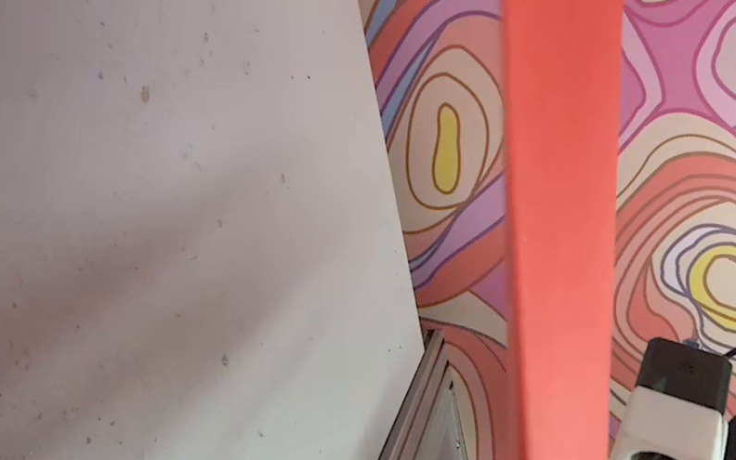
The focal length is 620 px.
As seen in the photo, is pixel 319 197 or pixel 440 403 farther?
pixel 440 403

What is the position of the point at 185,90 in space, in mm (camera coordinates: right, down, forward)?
(-91, -69, 354)

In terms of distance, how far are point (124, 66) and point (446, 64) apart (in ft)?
1.345

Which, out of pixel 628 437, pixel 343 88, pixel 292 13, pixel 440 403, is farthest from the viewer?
pixel 440 403

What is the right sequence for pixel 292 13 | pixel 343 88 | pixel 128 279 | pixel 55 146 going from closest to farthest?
pixel 55 146
pixel 128 279
pixel 292 13
pixel 343 88

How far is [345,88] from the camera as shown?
54.9cm

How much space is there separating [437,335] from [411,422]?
0.154 metres

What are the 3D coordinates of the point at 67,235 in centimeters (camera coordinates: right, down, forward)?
(-11.5, 0.2, 27.9)

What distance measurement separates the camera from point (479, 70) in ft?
2.137

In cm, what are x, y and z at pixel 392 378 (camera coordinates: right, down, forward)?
(2.9, 13.2, 60.1)

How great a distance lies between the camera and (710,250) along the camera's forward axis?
62.4 centimetres

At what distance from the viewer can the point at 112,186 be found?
30.2cm

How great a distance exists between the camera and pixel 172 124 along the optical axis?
0.342 metres

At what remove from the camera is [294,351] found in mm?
436

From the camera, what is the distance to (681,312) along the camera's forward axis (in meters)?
0.659

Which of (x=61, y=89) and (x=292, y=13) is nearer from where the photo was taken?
(x=61, y=89)

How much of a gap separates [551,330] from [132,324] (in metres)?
0.276

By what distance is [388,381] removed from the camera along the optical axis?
1.948 ft

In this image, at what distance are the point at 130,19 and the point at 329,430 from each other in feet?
0.942

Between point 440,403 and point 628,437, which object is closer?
point 628,437

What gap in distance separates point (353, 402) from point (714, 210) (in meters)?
0.417

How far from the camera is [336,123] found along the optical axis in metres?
0.528

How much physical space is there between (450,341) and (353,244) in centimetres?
29.1
